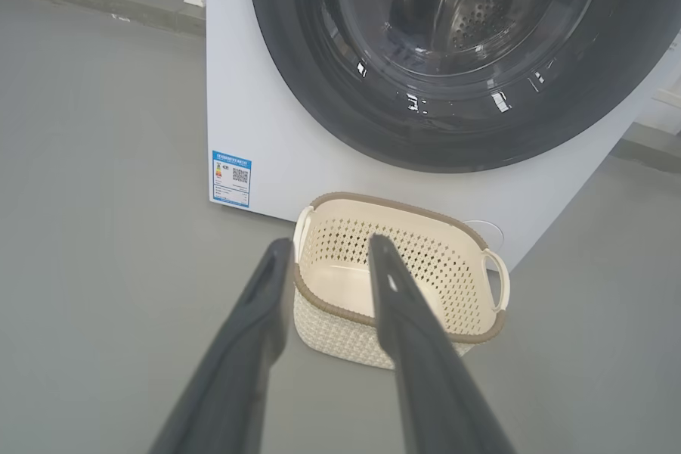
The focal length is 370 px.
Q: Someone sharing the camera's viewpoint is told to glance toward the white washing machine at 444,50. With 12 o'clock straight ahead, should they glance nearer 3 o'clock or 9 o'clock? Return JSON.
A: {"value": "3 o'clock"}
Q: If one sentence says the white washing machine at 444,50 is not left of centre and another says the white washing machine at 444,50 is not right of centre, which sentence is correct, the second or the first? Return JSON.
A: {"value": "the first"}
